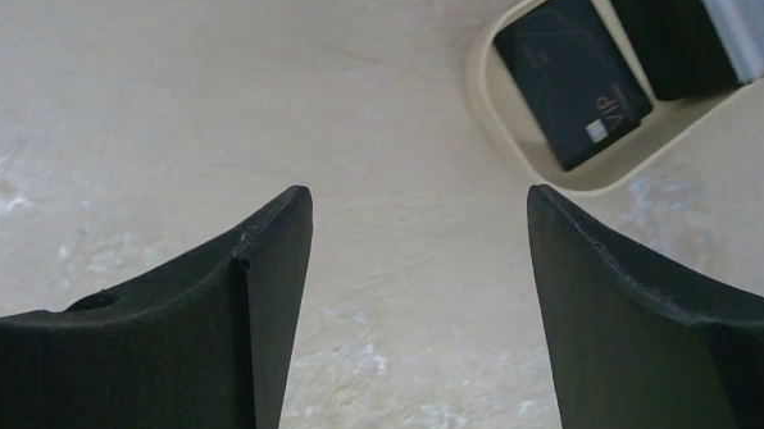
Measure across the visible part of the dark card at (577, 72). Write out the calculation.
Real span ~ 6.1 cm
Endpoints: (527, 103), (618, 49)
Span in the image = sqrt((618 - 527)**2 + (103 - 49)**2) = 106 px
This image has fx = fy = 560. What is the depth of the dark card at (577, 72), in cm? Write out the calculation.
Depth = focal length * real span / span in the image = 560 * 6.1 / 106 = 32.2 cm
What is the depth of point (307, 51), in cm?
28.9
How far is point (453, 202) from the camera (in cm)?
30.5
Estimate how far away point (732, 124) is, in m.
0.33
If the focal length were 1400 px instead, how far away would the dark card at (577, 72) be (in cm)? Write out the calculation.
Depth = focal length * real span / span in the image = 1400 * 6.1 / 106 = 80.6 cm
